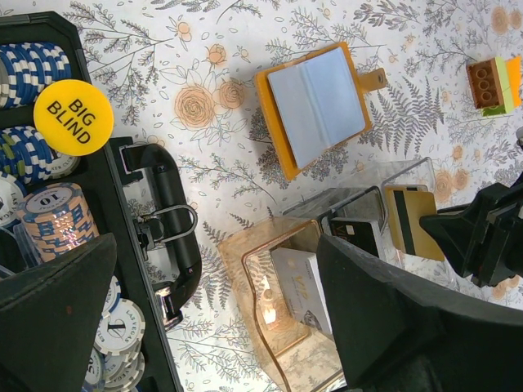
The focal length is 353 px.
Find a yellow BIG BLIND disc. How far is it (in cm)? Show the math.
Position in the image: (73, 117)
Edge pixels: (33, 117), (113, 117)
Apparent size = 113 − 33 = 80 px
Real size ≈ 5.0 cm
Depth = focal length × real size / apparent size = 353 × 5.0 / 80 = 22.1 cm
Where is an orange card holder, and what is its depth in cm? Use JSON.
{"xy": [317, 107], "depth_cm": 37.2}
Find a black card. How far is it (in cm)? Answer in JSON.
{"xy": [358, 234], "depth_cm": 36.7}
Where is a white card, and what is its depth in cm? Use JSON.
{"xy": [304, 289], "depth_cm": 34.9}
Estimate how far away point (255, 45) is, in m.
0.351
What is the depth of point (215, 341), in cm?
35.5
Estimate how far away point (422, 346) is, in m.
0.073
